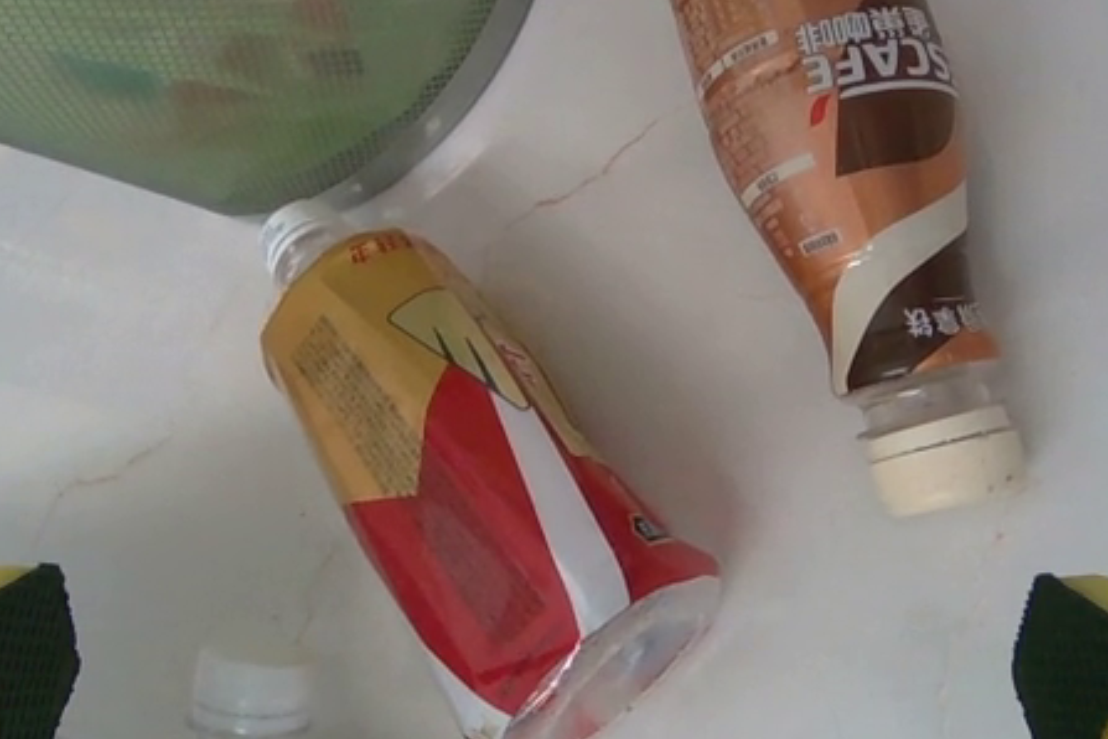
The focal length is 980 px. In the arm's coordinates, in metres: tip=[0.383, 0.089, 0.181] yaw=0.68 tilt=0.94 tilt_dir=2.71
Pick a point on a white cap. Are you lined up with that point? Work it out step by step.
White cap: pixel (958, 460)
Where the gripper would land if it went straight down: (910, 625)
Offset right in the image ~ 0.019 m
Offset up in the image ~ 0.033 m
Image right, in the arm's axes = (cos(yaw), sin(yaw)) = (cos(0.68), sin(0.68)) = (0.778, 0.629)
Image up, in the arm's axes = (-sin(yaw), cos(yaw)) = (-0.629, 0.778)
Move = offset right * image right + offset up * image up = 0.019 * (0.778, 0.629) + 0.033 * (-0.629, 0.778) = (-0.006, 0.038) m
Goal = tip + move = (0.383, 0.089) + (-0.006, 0.038) = (0.377, 0.127) m
Distance to move = sqrt((-0.006)**2 + 0.038**2) = 0.038 m
Lined up (within 0.02 m)? 0.038 >= 0.02, so no
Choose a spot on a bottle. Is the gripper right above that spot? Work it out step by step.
Bottle: pixel (549, 596)
Where the gripper would land if it went straight down: (910, 625)
Offset right in the image ~ -0.060 m
Offset up in the image ~ 0.006 m
Image right, in the arm's axes = (cos(yaw), sin(yaw)) = (cos(0.68), sin(0.68)) = (0.778, 0.629)
Image up, in the arm's axes = (-sin(yaw), cos(yaw)) = (-0.629, 0.778)
Move = offset right * image right + offset up * image up = -0.060 * (0.778, 0.629) + 0.006 * (-0.629, 0.778) = (-0.050, -0.033) m
Goal = tip + move = (0.383, 0.089) + (-0.050, -0.033) = (0.333, 0.056) m
Distance to move = sqrt((-0.050)**2 + (-0.033)**2) = 0.060 m
Lined up (within 0.02 m)? 0.060 >= 0.02, so no
